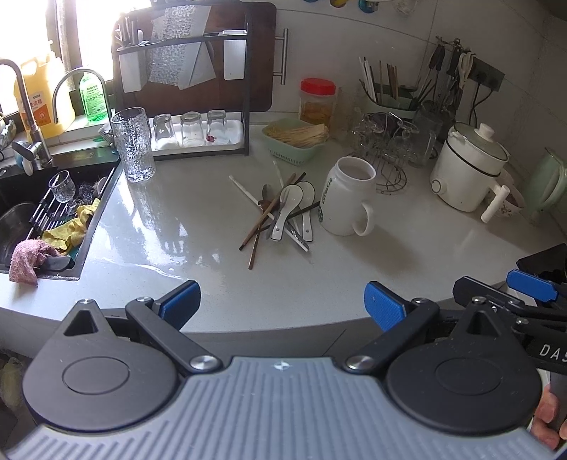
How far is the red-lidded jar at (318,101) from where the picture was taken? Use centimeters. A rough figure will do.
63 cm
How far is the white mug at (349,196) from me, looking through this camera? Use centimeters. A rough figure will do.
42 cm
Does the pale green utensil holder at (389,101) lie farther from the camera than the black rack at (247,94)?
yes
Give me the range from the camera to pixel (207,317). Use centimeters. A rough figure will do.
36 cm
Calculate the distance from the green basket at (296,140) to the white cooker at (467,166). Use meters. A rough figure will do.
0.41 m
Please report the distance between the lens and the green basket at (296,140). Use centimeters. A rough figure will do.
60 cm
